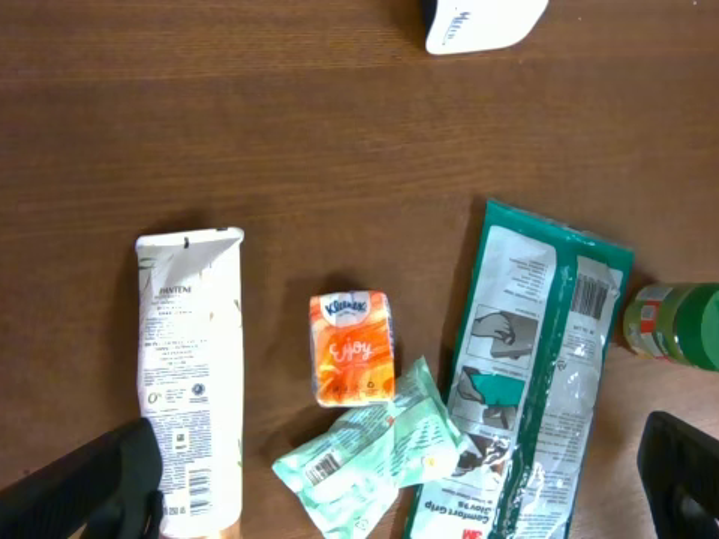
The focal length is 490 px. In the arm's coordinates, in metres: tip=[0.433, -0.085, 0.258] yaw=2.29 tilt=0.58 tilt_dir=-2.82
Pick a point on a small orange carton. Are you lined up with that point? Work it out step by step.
Small orange carton: at (352, 345)
Spot straight below the gripper: (312, 344)
Offset right in the image ≈ 0.026 m
Offset up in the image ≈ 0.000 m
Image right, in the arm's axes = (cos(yaw), sin(yaw)) = (cos(2.29), sin(2.29)) = (-0.659, 0.752)
Image up, in the arm's axes = (-sin(yaw), cos(yaw)) = (-0.752, -0.659)
Move = offset right × image right + offset up × image up = 0.026 × (-0.659, 0.752) + 0.000 × (-0.752, -0.659) = (-0.017, 0.020) m
Goal = tip + move = (0.433, -0.085) + (-0.017, 0.020) = (0.416, -0.065) m
Length of the move = √((-0.017)² + 0.020²) = 0.026 m
Lined up (within 0.02 m)? 0.026 ≥ 0.02, so no
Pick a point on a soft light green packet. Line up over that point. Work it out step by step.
Soft light green packet: at (390, 448)
Spot straight below the gripper: (312, 344)
Offset right in the image ≈ 0.052 m
Offset up in the image ≈ -0.071 m
Image right, in the arm's axes = (cos(yaw), sin(yaw)) = (cos(2.29), sin(2.29)) = (-0.659, 0.752)
Image up, in the arm's axes = (-sin(yaw), cos(yaw)) = (-0.752, -0.659)
Move = offset right × image right + offset up × image up = 0.052 × (-0.659, 0.752) + (-0.071) × (-0.752, -0.659) = (0.019, 0.086) m
Goal = tip + move = (0.433, -0.085) + (0.019, 0.086) = (0.452, 0.001) m
Length of the move = √(0.019² + 0.086²) = 0.088 m
Lined up before moving (within 0.02 m)? 0.088 ≥ 0.02, so no
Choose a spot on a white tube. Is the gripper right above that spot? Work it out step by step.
White tube: at (189, 261)
Spot straight below the gripper: (312, 344)
Offset right in the image ≈ -0.079 m
Offset up in the image ≈ 0.054 m
Image right, in the arm's axes = (cos(yaw), sin(yaw)) = (cos(2.29), sin(2.29)) = (-0.659, 0.752)
Image up, in the arm's axes = (-sin(yaw), cos(yaw)) = (-0.752, -0.659)
Move = offset right × image right + offset up × image up = -0.079 × (-0.659, 0.752) + 0.054 × (-0.752, -0.659) = (0.011, -0.095) m
Goal = tip + move = (0.433, -0.085) + (0.011, -0.095) = (0.444, -0.180) m
Length of the move = √(0.011² + (-0.095)²) = 0.096 m
Lined up (within 0.02 m)? 0.096 ≥ 0.02, so no
